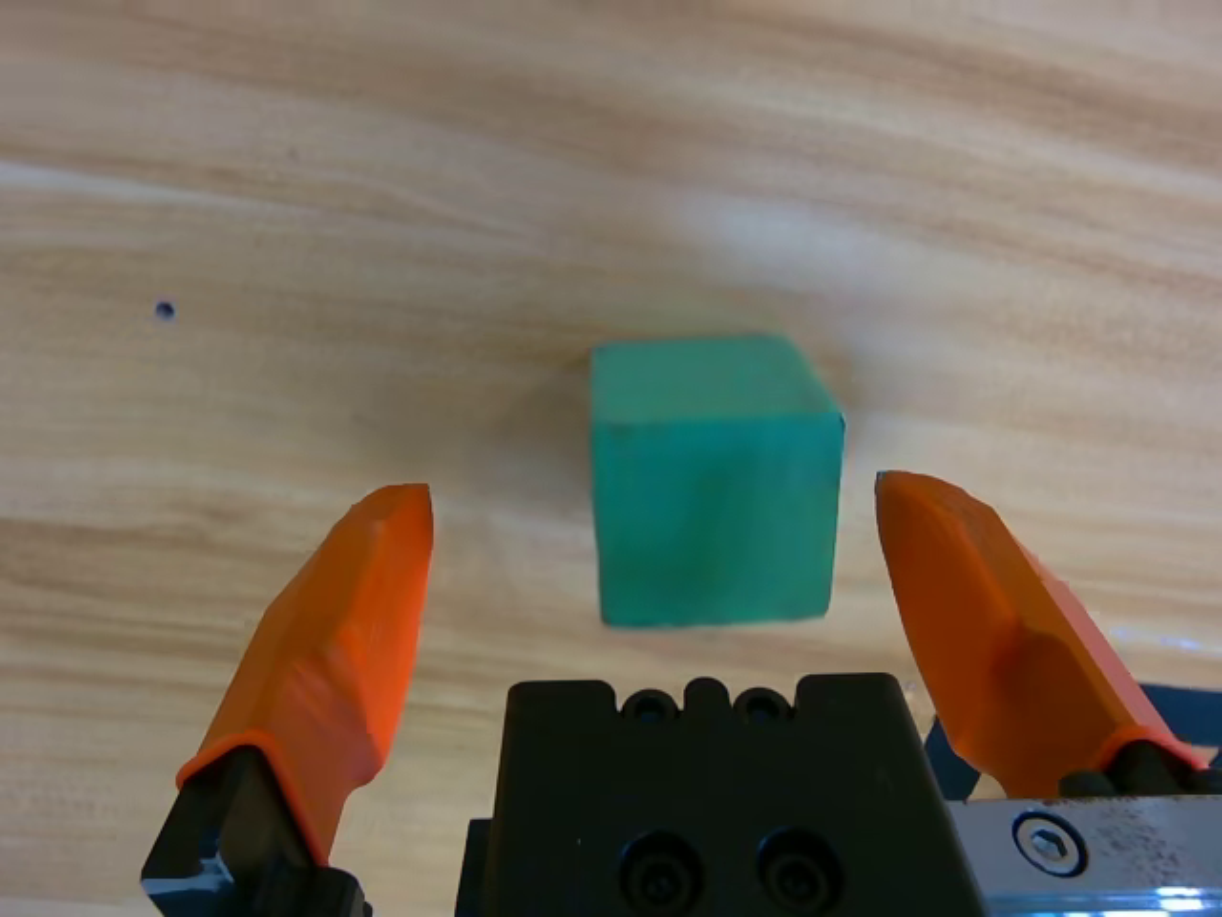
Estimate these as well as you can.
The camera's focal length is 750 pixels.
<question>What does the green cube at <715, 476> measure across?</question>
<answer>That'd be about 4.0 cm.</answer>
